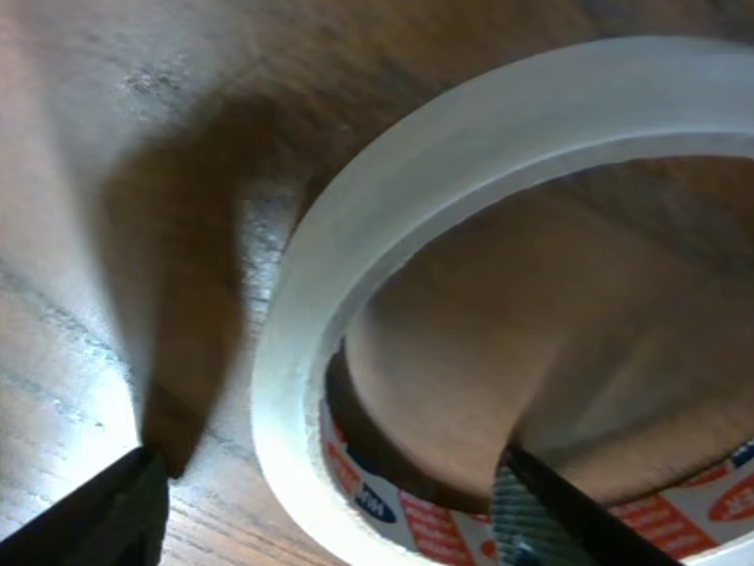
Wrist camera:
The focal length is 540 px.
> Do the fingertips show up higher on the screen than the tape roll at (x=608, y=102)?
no
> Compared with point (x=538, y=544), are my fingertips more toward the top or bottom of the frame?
top
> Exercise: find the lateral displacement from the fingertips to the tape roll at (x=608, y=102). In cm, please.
2.9 centimeters to the right
